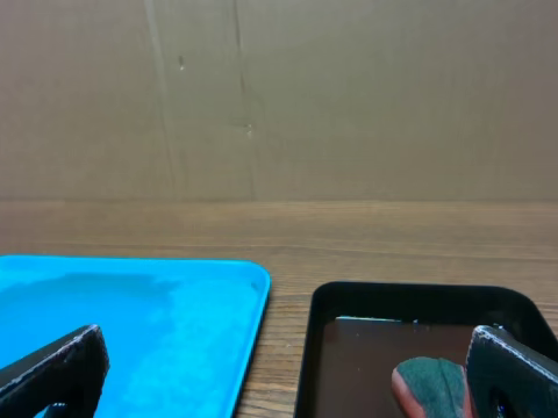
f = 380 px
From the camera, how far is the sponge at (431, 384)? approximately 10.4 inches
Please report the distance between the lens and the surface at (143, 272). approximately 18.7 inches
I'm trying to figure out if the surface at (510, 347) or the surface at (257, 188) is closer to the camera. Which? the surface at (510, 347)
